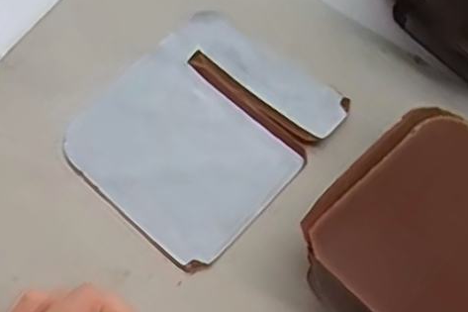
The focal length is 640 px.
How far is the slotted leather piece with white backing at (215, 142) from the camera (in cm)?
35.3
